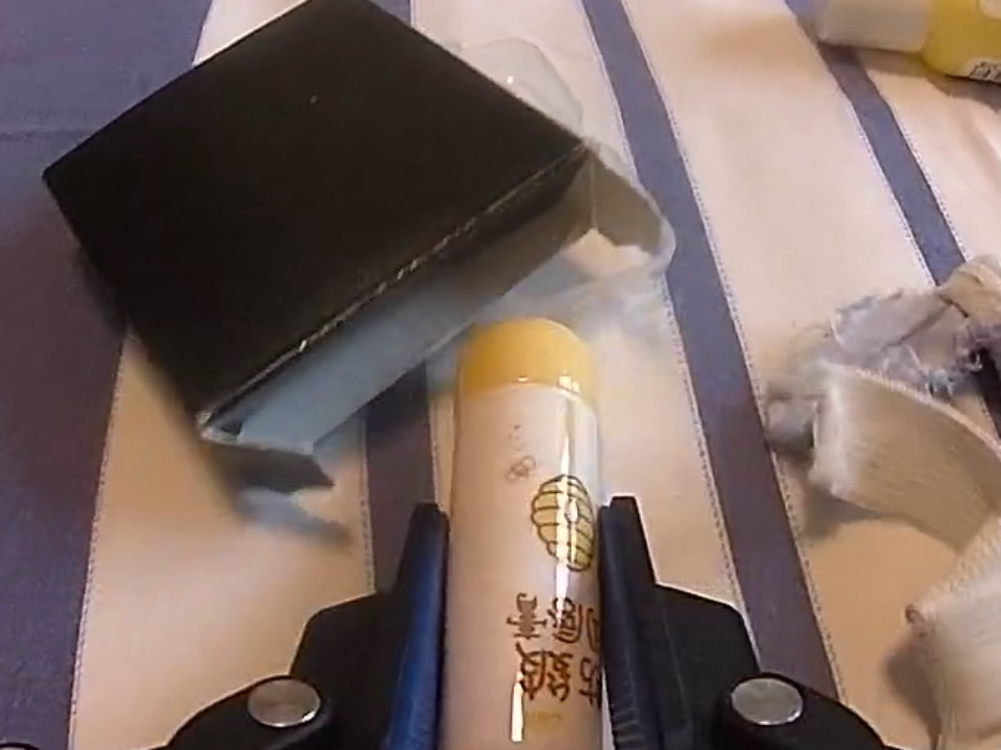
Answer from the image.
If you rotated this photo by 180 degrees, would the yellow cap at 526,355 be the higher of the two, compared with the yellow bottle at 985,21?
Yes.
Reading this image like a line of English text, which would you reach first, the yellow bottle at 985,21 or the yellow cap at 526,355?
The yellow cap.
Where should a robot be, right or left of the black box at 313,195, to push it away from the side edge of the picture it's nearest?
Left.
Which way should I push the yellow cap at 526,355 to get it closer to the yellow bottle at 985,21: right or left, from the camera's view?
Right.
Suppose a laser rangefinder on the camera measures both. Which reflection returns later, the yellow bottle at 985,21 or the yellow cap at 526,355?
The yellow bottle.
